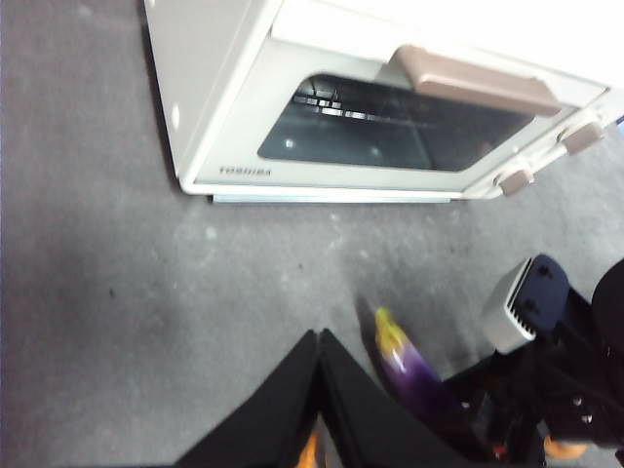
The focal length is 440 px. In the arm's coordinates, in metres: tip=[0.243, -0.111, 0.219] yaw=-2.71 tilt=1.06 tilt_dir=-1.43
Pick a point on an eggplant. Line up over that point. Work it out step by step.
Eggplant: pixel (405, 356)
Going straight down, the gripper lands at: (174, 461)
Gap right in the picture ≈ 0.147 m
Gap up in the picture ≈ 0.073 m
Picture right, in the arm's axes = (cos(yaw), sin(yaw)) = (cos(-2.71), sin(-2.71)) = (-0.908, -0.418)
Picture up, in the arm's axes = (-sin(yaw), cos(yaw)) = (0.418, -0.908)
Move = gap right · picture right + gap up · picture up = 0.147 · (-0.908, -0.418) + 0.073 · (0.418, -0.908) = (-0.103, -0.128) m
New position = tip + move = (0.243, -0.111) + (-0.103, -0.128) = (0.140, -0.239) m
Length of the move = √((-0.103)² + (-0.128)²) = 0.164 m
Lined up already (within 0.02 m)? 0.164 ≥ 0.02, so no
